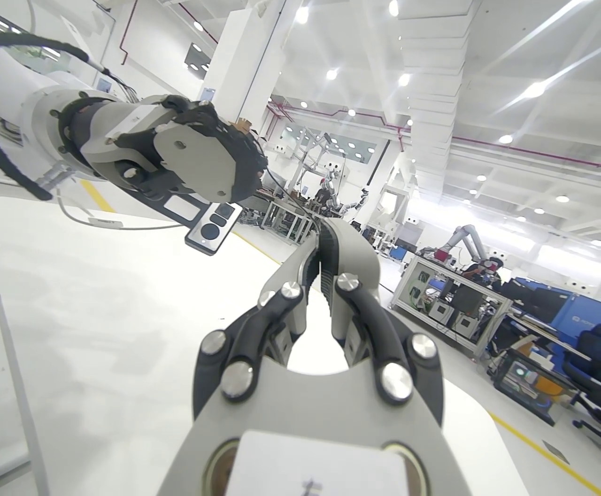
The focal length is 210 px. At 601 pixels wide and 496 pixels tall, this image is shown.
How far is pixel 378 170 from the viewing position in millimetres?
7131

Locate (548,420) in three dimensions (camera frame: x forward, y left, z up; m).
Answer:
(2.055, -2.283, -1.875)

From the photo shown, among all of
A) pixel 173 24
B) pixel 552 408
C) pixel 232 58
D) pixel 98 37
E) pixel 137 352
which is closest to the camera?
pixel 137 352

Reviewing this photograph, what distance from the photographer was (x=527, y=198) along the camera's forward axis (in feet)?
19.471

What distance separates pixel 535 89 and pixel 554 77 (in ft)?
1.057

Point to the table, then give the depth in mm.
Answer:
(93, 305), 293 mm

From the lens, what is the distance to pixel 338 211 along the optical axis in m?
4.618

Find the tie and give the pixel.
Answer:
[290, 197]

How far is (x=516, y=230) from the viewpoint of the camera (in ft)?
20.187

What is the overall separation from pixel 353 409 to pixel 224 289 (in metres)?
0.492

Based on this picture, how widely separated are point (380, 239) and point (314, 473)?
23.779ft

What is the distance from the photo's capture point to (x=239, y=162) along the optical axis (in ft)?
0.438

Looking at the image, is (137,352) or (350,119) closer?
(137,352)

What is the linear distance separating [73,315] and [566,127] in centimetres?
701.6

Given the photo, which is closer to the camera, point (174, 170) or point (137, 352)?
point (174, 170)

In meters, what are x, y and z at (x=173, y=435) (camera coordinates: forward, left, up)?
(0.202, 0.140, -0.196)

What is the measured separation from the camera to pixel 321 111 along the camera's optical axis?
7.311 m

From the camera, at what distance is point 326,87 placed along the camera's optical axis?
245.54 inches

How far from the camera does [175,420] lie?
0.214 meters
